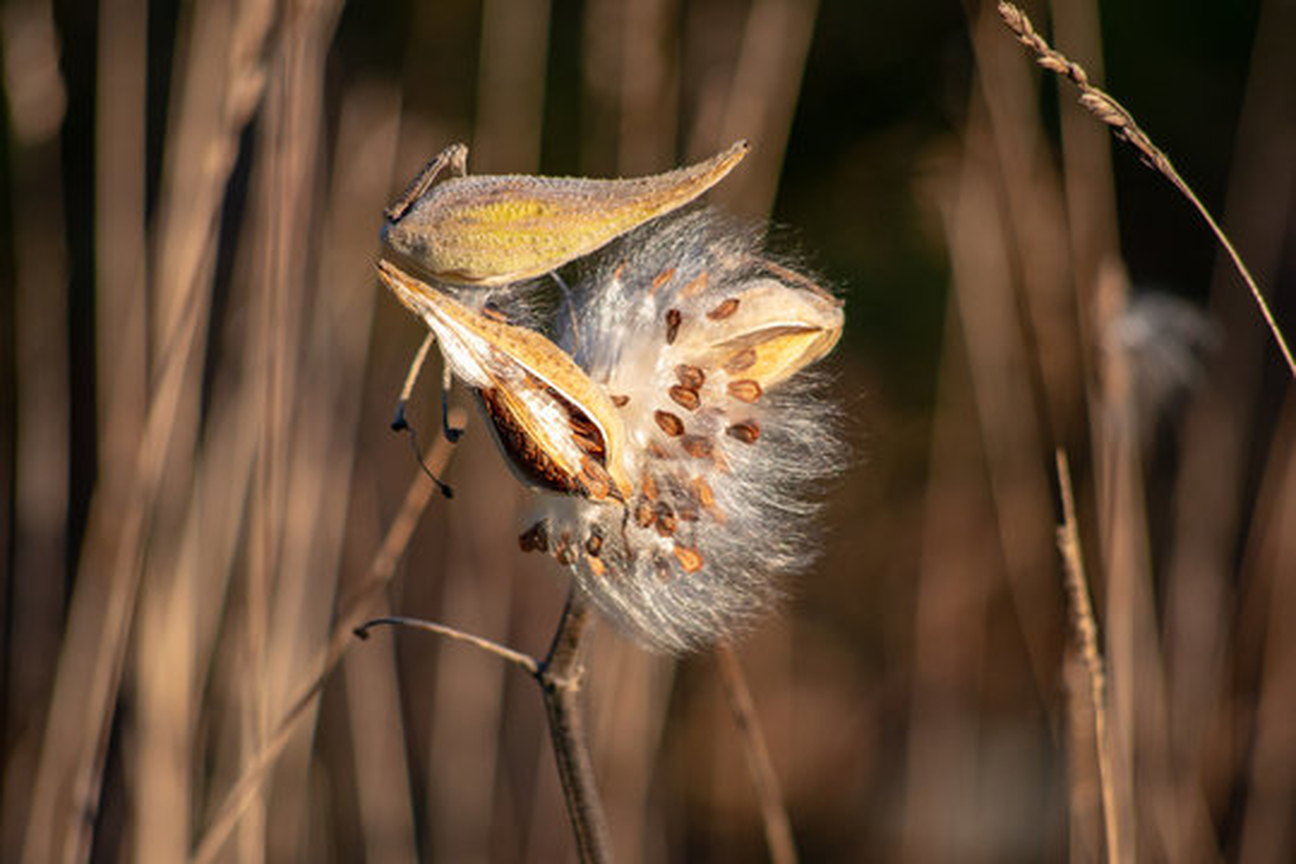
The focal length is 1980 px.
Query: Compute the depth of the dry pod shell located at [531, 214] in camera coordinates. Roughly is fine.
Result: It's about 463 mm away.
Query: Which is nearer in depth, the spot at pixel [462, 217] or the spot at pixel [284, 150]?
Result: It looks like the spot at pixel [462, 217] is nearer.
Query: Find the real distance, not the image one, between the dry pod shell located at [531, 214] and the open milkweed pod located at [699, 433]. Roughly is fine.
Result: I'd say 83 mm.
